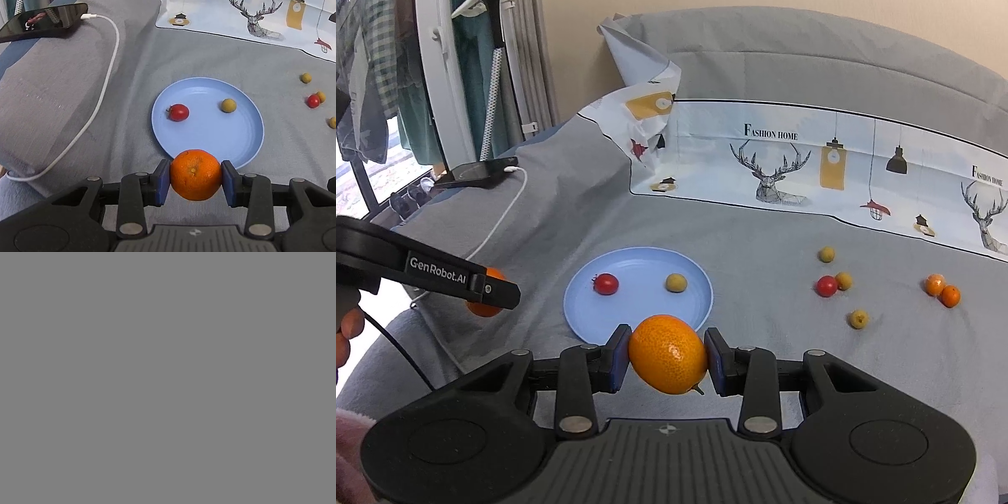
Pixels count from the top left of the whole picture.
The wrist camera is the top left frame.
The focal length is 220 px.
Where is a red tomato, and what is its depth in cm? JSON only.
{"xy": [178, 112], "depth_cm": 37.2}
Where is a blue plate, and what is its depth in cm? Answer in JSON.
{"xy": [250, 148], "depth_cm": 36.6}
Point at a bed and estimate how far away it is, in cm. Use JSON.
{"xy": [291, 151], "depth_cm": 38.9}
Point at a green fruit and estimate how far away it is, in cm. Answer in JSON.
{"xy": [229, 105], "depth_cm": 40.6}
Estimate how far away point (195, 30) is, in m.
0.579
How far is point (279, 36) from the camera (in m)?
0.630
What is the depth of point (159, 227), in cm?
6.1
